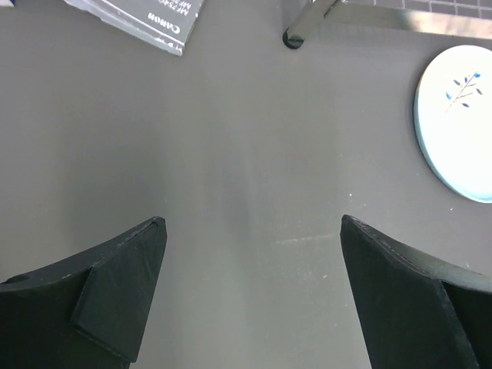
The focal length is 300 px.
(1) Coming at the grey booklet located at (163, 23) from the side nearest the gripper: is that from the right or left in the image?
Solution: right
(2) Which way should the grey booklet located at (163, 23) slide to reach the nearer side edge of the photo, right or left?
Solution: left
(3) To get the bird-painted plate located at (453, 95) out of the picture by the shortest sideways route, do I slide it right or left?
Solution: right
